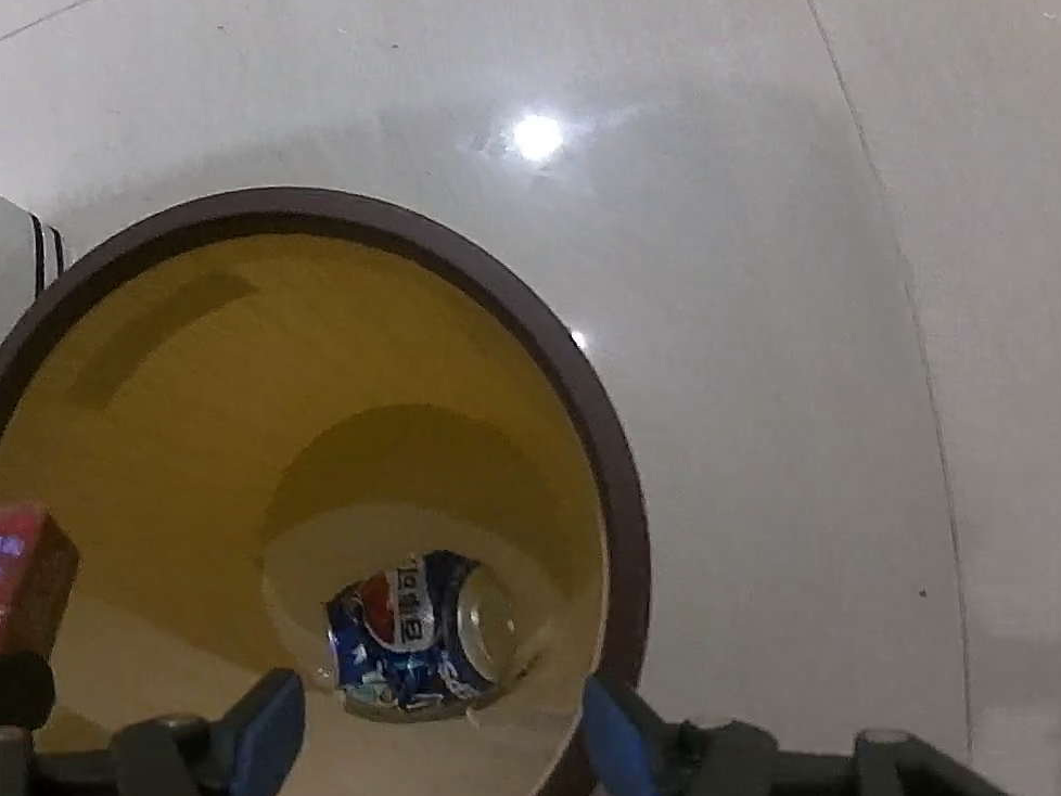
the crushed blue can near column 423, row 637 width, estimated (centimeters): 10.4
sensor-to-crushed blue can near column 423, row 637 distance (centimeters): 44.1
